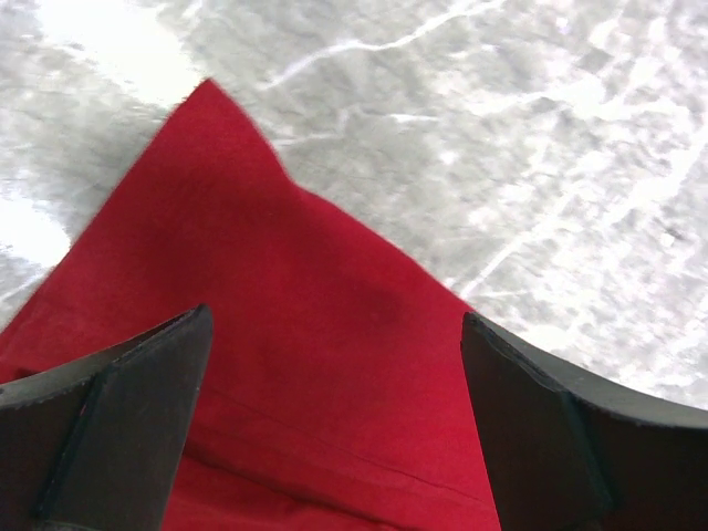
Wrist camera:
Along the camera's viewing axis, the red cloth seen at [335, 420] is 21.9 cm out.
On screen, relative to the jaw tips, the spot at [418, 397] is lower.
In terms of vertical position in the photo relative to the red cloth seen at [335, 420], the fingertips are further up.
